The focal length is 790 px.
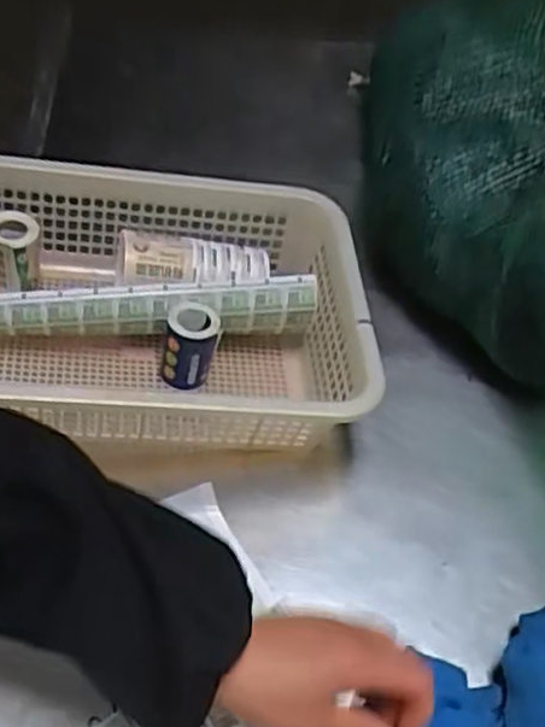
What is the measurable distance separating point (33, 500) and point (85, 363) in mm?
388

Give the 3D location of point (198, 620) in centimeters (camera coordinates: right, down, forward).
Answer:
(-3.8, 13.1, 38.4)

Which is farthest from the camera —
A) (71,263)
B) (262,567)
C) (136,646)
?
(71,263)

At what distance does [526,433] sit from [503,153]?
11.47 inches

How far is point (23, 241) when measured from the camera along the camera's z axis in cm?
75.2

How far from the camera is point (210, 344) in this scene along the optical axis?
0.707 m

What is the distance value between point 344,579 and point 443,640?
0.290 ft

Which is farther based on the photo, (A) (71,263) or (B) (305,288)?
(A) (71,263)

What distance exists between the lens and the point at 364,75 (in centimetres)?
154.8

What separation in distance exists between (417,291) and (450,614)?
368 mm

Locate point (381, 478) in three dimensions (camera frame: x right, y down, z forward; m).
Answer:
(0.094, 0.104, 0.697)

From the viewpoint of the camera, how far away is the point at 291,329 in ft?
2.637

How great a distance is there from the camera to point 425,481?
2.273 ft

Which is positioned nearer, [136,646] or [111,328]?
[136,646]

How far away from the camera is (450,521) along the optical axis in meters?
0.664

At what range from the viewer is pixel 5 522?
36.2 cm

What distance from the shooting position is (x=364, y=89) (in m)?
1.511

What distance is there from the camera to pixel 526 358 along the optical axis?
73.0 centimetres

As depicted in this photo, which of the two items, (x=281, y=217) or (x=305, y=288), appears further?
(x=281, y=217)

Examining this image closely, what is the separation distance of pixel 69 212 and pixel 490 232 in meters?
0.408

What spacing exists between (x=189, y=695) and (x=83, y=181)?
0.587 metres

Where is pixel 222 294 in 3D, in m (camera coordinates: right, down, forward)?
(-0.048, -0.057, 0.744)

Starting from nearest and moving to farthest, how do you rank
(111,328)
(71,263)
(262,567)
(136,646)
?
(136,646) → (262,567) → (111,328) → (71,263)
